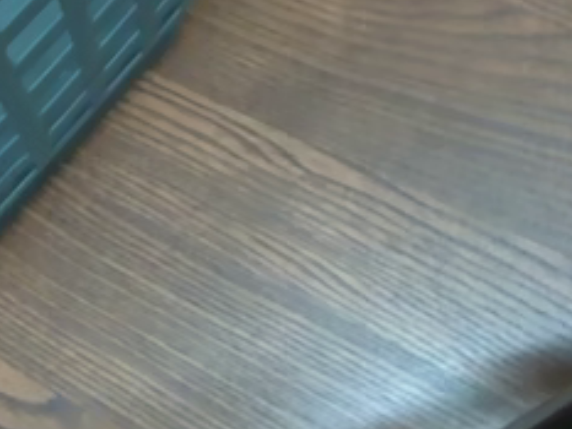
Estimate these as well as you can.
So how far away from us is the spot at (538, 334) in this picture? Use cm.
37.9 centimetres
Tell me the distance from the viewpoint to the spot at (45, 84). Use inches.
11.5 inches
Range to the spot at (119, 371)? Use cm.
36.6 centimetres
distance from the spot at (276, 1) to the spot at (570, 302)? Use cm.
21.1 centimetres
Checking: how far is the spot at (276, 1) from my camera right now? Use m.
0.429 metres
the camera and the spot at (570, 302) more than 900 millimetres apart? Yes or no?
no
